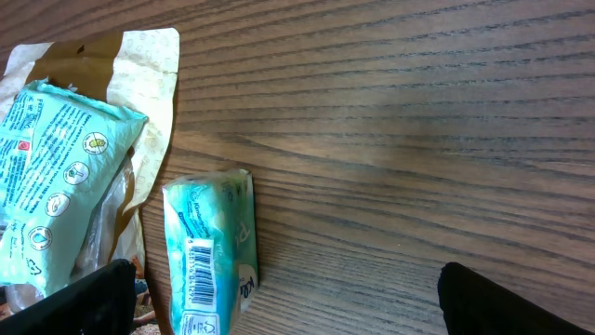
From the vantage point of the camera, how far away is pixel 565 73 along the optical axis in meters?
0.122

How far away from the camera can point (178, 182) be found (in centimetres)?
13.4

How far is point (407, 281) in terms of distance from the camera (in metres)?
0.151

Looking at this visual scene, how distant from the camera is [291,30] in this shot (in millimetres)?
160

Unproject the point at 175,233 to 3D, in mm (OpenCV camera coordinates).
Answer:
(-55, 31, 137)

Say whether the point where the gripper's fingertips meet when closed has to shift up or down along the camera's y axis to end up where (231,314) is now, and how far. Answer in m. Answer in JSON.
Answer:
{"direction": "down", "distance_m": 0.033}

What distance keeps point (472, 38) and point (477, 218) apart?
0.265ft

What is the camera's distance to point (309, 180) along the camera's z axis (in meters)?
0.164

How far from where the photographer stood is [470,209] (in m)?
0.138

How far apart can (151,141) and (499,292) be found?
188 mm

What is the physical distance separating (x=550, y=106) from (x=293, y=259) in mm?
141

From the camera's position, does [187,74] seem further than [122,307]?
Yes

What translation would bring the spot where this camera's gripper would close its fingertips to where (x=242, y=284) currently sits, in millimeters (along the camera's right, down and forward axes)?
(-26, 24, 56)

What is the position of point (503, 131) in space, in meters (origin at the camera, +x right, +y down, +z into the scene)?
(0.092, -0.015, 0.131)

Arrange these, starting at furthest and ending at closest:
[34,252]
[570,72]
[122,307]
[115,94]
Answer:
[115,94] > [34,252] > [570,72] > [122,307]

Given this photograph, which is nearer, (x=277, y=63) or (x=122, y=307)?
(x=122, y=307)

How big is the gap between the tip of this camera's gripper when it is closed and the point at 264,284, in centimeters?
9.4

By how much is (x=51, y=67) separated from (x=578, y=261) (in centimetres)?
31.6

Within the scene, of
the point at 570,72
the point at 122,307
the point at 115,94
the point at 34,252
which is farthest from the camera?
the point at 115,94

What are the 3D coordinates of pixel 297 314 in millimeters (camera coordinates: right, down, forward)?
(1, 86, 174)

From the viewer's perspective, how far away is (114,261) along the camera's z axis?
0.088 metres

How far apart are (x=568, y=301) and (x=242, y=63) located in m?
0.193

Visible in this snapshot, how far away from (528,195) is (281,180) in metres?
0.117

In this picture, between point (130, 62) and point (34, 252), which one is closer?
point (34, 252)

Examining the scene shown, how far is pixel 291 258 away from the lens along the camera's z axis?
0.172 meters

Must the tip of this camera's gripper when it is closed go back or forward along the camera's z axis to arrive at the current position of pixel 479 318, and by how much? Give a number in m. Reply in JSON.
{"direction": "back", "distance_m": 0.019}

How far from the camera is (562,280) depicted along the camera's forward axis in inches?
5.07
